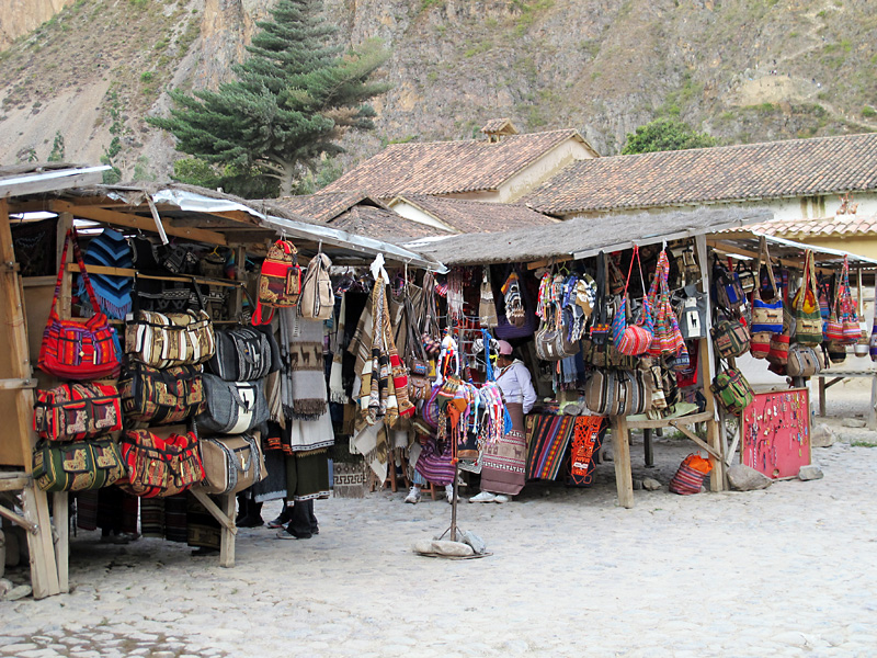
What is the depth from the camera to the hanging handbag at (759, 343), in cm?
1010.2
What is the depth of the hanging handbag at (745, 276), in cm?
996.1
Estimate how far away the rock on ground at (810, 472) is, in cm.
1033.6
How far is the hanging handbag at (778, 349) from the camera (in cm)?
1076.6
